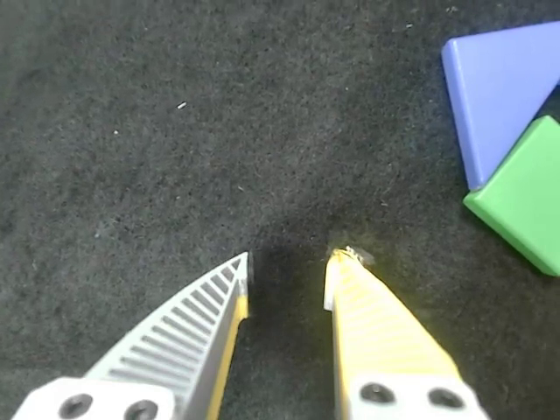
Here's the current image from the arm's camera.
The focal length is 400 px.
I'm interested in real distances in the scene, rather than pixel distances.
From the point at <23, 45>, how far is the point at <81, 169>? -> Straight line: 48 mm.
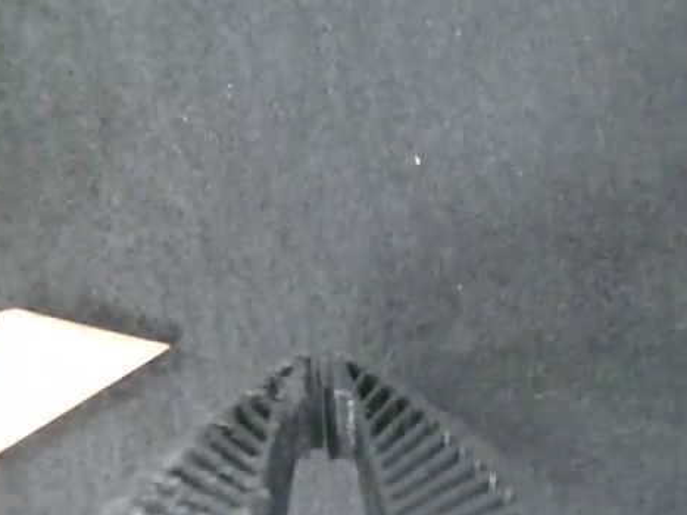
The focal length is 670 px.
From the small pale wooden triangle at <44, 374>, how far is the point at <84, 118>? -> Straight line: 55 mm.
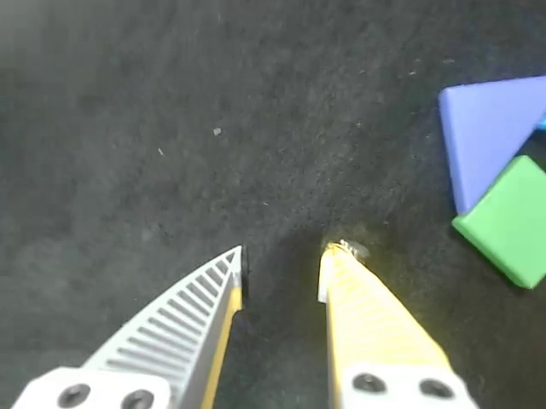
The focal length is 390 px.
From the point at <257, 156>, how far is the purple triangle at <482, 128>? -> Straight line: 83 mm.
